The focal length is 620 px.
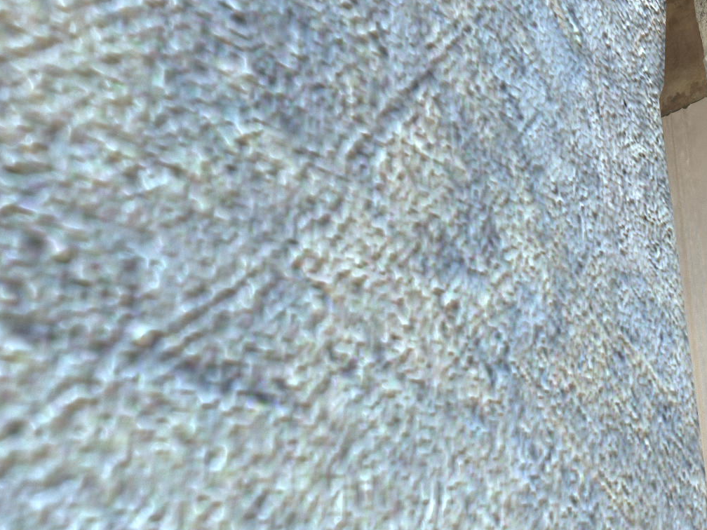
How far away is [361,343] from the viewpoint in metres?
0.30

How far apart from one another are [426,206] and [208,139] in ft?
0.44

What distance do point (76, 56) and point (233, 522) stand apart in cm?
19

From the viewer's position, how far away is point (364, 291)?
0.31 m

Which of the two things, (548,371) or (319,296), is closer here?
(319,296)

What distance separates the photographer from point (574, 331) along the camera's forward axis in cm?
42

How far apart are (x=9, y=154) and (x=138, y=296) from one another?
0.06 meters

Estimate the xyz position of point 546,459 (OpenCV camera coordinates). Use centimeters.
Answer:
(12, 12, 37)

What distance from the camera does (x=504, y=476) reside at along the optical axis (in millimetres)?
338

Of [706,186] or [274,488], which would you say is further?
[706,186]

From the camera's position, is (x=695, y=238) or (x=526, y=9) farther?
(x=695, y=238)

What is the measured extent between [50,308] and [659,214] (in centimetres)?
52

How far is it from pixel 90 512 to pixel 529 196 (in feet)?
1.11

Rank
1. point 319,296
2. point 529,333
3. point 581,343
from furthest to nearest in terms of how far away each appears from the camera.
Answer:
point 581,343
point 529,333
point 319,296

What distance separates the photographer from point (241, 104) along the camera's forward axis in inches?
11.5

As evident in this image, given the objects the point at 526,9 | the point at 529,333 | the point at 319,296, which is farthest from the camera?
the point at 526,9

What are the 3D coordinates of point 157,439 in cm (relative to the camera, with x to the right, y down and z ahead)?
(-7, 6, 22)

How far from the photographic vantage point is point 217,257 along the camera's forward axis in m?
0.26

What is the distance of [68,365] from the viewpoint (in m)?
0.21

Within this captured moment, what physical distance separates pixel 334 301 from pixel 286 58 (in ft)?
0.40

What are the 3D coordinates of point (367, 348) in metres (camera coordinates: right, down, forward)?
(0.01, 0.04, 0.30)

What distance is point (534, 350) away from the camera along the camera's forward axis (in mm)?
389

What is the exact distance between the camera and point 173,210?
0.83ft
